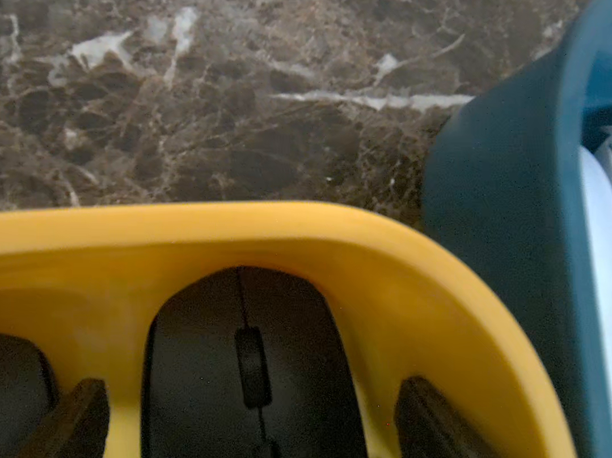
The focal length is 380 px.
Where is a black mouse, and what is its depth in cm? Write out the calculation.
Position in the image: (252, 433)
Opposite edges: (143, 396), (355, 396)
Span in pixels = 355 − 143 = 212 px
Physical span ≈ 5.2 cm
Distance = focal length × physical span / span in pixels = 380 × 5.2 / 212 = 9.3 cm
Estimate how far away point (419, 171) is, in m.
0.140
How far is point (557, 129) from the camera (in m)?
0.078
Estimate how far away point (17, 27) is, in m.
0.122
